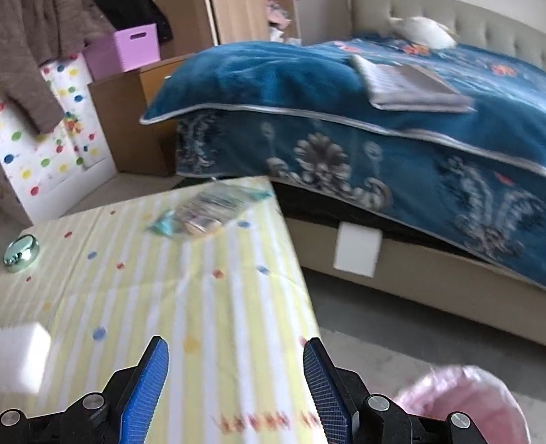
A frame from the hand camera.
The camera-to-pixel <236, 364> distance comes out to 0.206 m.
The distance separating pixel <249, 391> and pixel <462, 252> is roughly 0.462 m.
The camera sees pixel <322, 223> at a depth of 0.582 m.
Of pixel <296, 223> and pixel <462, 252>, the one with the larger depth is pixel <296, 223>.
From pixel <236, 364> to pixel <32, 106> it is 1.358 m.
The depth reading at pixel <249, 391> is 0.188 m.
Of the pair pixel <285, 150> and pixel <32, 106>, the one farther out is pixel <32, 106>.
